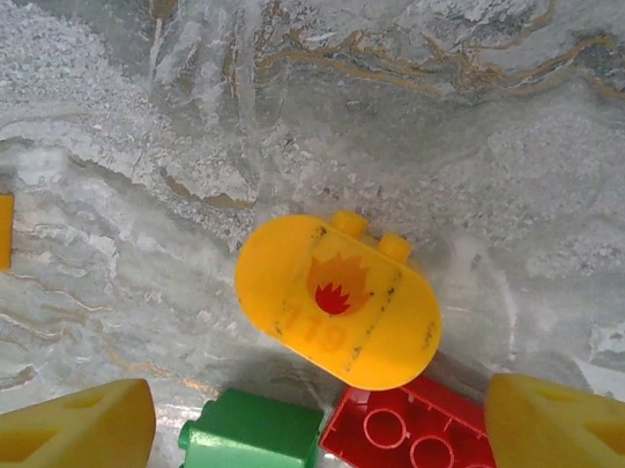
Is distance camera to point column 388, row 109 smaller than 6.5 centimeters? nope
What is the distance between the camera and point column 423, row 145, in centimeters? roughly 15.3 centimeters
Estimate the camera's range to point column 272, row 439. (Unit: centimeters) roughly 14.4 centimeters
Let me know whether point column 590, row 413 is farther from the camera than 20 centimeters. nope
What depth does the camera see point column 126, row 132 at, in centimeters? roughly 17.6 centimeters
